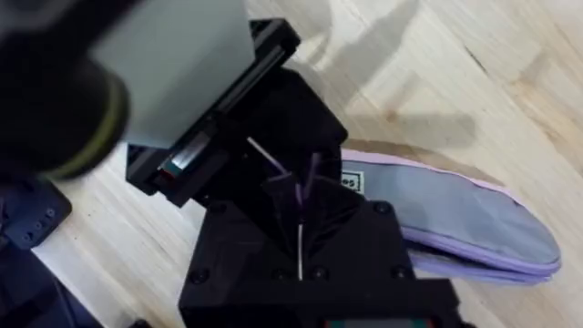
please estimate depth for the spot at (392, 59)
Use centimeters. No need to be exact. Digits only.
30

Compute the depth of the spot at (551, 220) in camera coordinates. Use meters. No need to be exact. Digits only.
0.30

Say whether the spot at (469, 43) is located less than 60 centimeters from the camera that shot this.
yes

